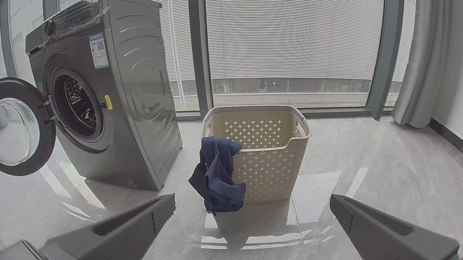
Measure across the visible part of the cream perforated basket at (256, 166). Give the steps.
True size ≈ 41.2 cm
Opposite edges: (255, 106), (257, 202)
Size in the image = √((257 − 255)² + (202 − 106)²) = 96 px
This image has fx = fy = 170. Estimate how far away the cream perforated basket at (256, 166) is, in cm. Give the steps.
Distance from the camera = focal length × true size ÷ size in the image = 170 × 41.2 ÷ 96 = 73.0 cm
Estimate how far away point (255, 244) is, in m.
0.50
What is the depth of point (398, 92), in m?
1.26
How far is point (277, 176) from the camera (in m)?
0.58
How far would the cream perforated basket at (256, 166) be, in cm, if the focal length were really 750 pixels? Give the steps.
Distance from the camera = focal length × true size ÷ size in the image = 750 × 41.2 ÷ 96 = 321.9 cm
